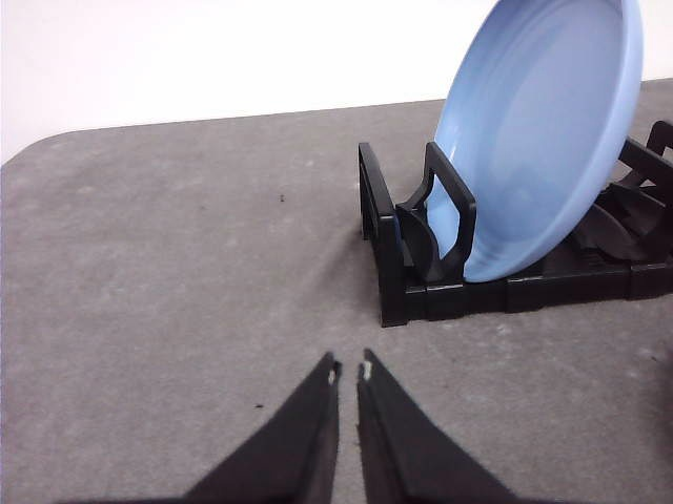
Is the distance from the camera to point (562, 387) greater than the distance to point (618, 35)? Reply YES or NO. YES
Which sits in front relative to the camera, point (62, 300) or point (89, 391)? point (89, 391)
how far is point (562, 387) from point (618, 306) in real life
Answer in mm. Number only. 86
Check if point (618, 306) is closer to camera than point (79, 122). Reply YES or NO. YES
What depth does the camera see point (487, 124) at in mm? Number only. 366
